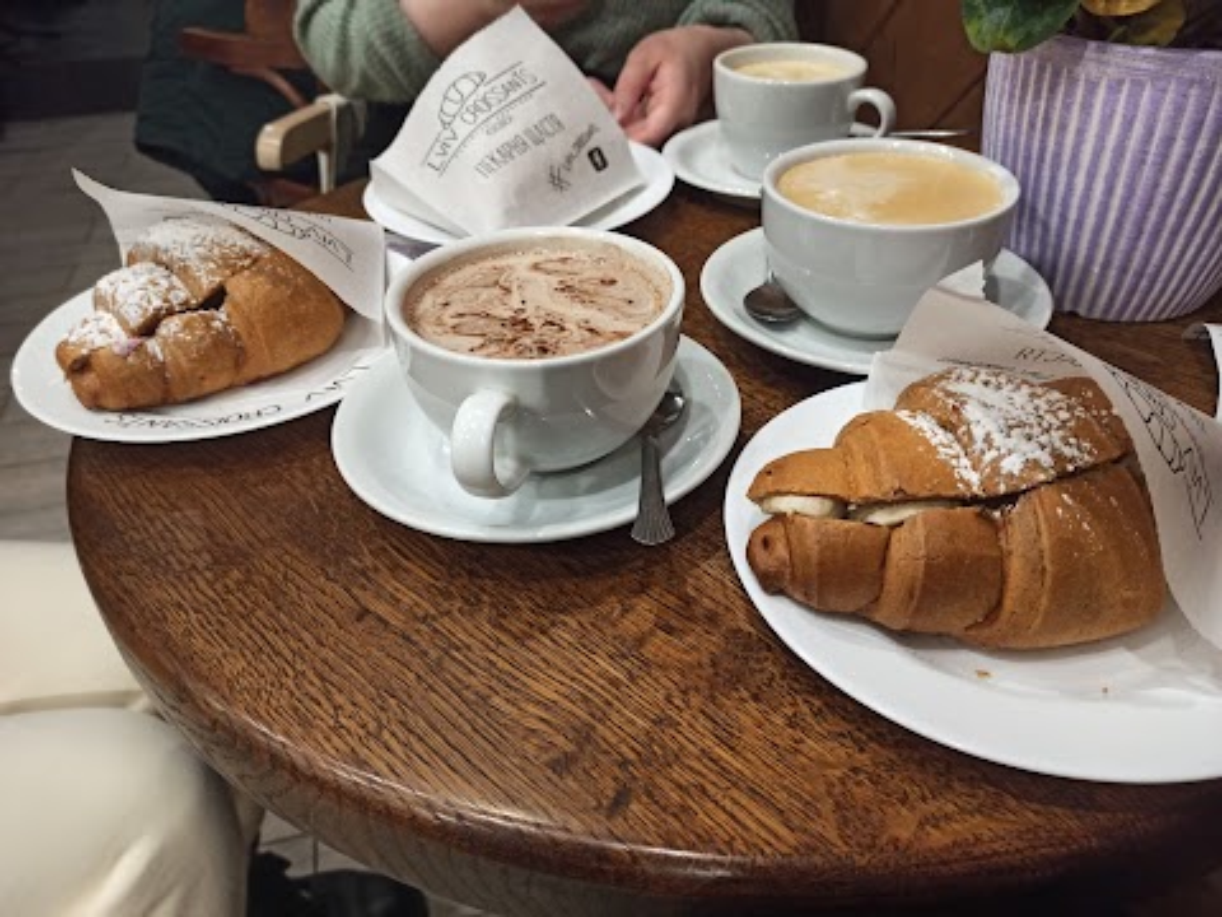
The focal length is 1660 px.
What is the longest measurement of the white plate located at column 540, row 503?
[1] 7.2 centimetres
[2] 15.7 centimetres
[2]
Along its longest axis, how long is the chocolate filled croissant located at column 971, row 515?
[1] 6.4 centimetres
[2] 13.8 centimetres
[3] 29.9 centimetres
[2]
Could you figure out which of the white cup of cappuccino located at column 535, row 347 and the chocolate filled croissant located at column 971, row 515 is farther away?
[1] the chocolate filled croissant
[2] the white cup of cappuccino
[2]
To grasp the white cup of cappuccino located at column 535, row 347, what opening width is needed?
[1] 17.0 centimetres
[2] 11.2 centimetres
[2]
